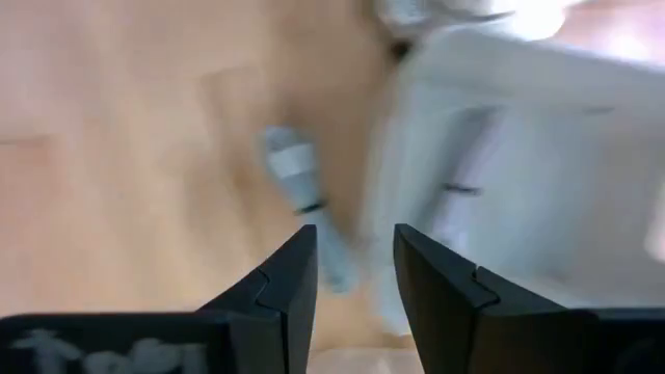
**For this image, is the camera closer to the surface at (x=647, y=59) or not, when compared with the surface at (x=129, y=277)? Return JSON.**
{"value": false}

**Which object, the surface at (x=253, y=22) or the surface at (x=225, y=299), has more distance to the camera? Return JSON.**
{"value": "surface at (x=253, y=22)"}

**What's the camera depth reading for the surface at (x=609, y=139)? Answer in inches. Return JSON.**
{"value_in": 9.2}

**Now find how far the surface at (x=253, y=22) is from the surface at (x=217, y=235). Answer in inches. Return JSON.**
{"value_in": 5.2}

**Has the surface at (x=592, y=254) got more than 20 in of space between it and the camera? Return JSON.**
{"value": false}

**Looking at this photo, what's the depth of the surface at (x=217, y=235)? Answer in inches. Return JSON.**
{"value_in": 8.4}

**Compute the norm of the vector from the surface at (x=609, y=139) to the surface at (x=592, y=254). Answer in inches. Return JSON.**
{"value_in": 3.2}

